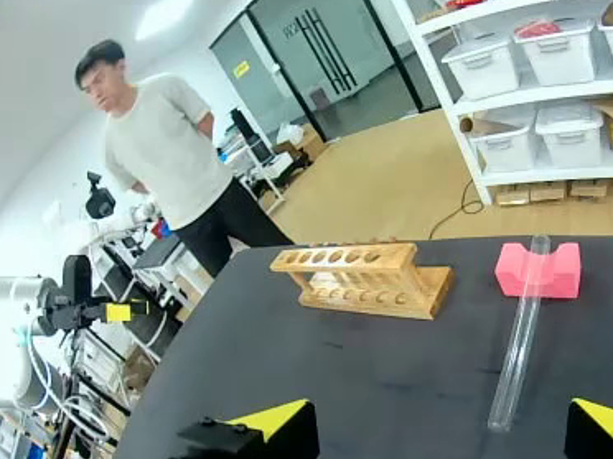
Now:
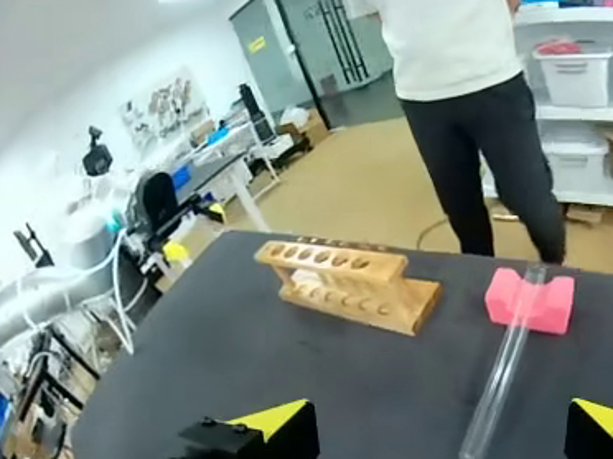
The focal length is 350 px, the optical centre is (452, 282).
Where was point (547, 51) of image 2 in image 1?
[528, 34]
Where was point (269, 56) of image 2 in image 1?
[255, 79]
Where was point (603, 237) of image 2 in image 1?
[611, 209]
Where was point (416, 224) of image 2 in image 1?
[425, 221]
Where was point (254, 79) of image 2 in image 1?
[244, 103]
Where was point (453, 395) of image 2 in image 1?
[476, 370]
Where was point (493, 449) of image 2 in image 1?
[520, 416]
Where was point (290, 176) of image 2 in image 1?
[294, 193]
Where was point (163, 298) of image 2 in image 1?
[184, 326]
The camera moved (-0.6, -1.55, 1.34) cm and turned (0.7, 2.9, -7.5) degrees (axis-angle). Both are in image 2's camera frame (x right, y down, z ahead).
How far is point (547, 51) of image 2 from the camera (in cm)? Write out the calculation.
Match in image 1: (528, 34)
Lens distortion: too large to triangulate
Depth by eye ≈ 105.6 cm
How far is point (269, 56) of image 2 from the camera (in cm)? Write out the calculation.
Match in image 1: (255, 79)
Lens distortion: too large to triangulate
Depth by eye ≈ 351.9 cm
